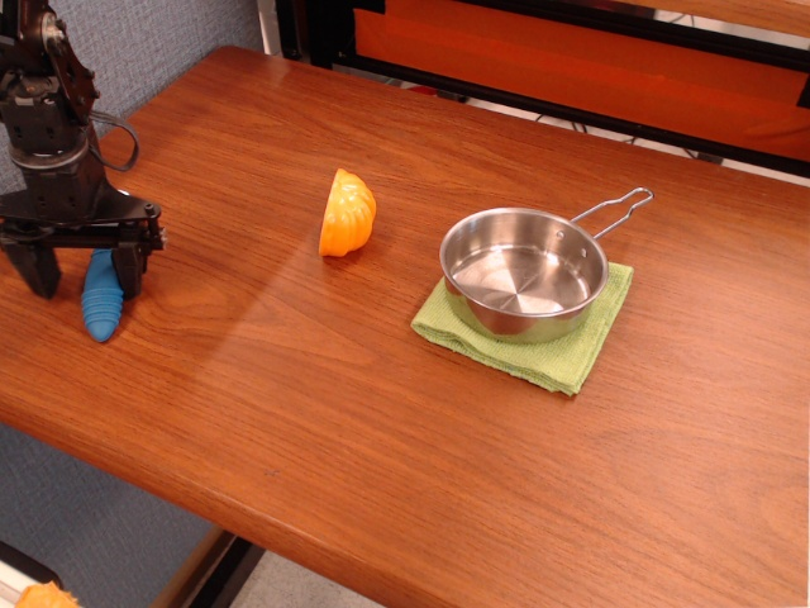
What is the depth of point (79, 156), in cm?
40.8
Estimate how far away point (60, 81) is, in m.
0.374
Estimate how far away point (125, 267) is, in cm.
46.3
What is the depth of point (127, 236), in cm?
45.3
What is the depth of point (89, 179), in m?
0.438
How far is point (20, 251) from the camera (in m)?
0.448
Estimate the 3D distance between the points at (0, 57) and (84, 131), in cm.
8.7
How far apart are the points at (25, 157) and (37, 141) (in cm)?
1.2
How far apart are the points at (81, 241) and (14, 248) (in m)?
0.036
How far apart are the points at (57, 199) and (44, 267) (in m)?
0.068
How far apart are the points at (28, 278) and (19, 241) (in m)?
0.028
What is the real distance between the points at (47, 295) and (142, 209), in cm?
9.2
